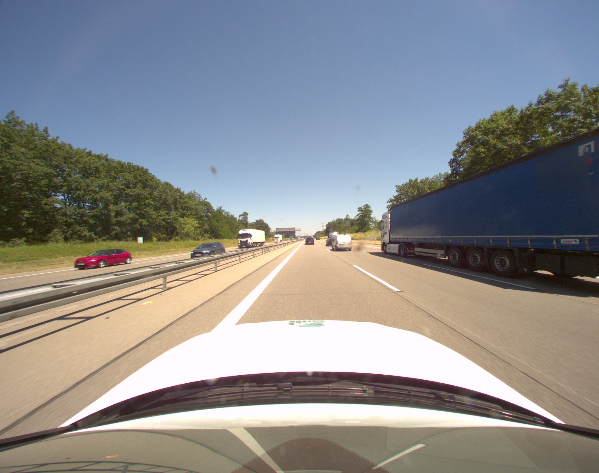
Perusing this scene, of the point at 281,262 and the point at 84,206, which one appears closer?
the point at 281,262

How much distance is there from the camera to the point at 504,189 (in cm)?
792

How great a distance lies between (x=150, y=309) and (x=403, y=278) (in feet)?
25.0

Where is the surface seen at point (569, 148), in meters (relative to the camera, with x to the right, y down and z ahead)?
(7.08, -2.26, 5.96)

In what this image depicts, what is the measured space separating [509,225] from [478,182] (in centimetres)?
226

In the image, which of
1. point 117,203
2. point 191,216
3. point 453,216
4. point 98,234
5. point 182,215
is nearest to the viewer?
point 453,216

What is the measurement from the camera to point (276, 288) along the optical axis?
22.2ft

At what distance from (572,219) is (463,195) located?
14.1 ft

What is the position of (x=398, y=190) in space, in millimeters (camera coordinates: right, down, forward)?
(23711, -10884, 55724)

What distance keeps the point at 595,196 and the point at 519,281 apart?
300cm

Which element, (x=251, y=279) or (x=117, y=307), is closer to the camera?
(x=117, y=307)

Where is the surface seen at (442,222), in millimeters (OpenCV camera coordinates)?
(7139, -620, 11516)

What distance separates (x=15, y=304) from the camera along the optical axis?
312 cm

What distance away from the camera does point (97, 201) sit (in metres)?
42.6

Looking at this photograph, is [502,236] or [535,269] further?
[502,236]

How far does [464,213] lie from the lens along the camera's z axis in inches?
392

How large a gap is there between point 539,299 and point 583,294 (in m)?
1.49

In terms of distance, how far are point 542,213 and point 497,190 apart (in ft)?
6.07

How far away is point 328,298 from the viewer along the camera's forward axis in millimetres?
5618

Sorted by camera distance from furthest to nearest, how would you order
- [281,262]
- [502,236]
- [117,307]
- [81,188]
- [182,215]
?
[182,215], [81,188], [281,262], [502,236], [117,307]

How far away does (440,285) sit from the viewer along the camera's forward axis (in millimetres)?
6878

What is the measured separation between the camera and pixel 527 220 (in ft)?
23.3

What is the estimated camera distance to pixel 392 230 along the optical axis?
1847 cm
